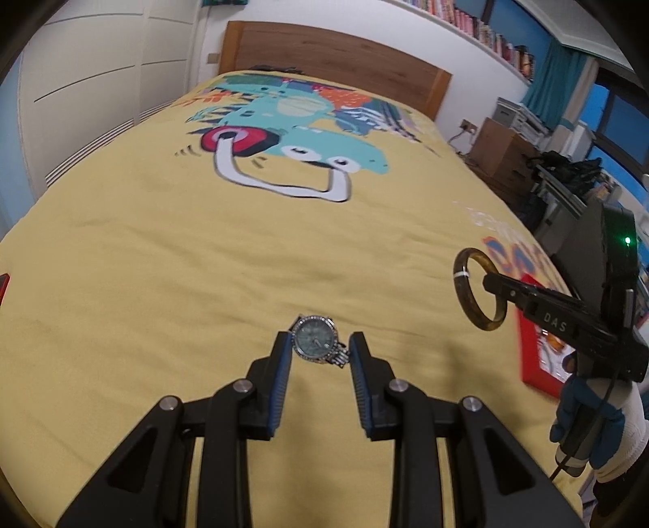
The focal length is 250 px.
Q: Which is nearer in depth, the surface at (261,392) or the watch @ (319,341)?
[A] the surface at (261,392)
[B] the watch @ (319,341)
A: A
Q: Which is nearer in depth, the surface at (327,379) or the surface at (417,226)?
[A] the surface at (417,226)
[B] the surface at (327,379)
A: B
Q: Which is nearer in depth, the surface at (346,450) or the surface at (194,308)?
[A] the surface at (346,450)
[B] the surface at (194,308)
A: A
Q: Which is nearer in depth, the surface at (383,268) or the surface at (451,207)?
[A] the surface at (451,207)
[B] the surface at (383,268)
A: B
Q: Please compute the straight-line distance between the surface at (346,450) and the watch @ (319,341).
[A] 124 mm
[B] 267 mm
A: A
